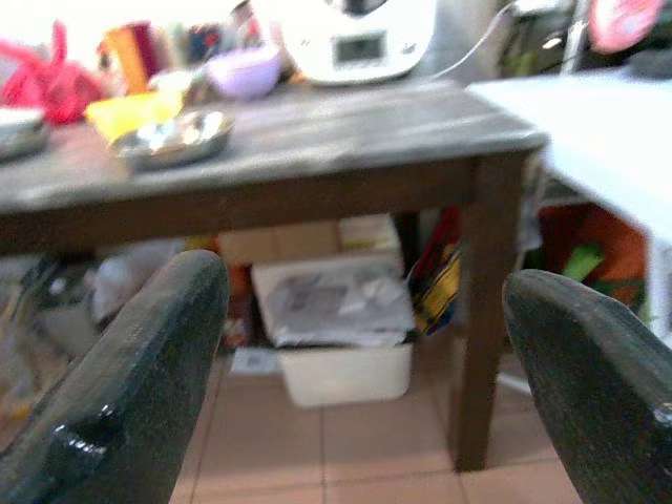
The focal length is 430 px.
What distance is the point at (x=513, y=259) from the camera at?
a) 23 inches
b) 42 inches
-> a)
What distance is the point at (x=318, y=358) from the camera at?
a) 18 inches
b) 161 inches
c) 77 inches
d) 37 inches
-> d)
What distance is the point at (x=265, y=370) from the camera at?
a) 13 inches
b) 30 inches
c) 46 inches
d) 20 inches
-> c)
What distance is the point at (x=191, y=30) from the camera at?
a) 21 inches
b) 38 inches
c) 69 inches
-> b)
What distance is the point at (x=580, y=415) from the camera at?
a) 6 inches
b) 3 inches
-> b)
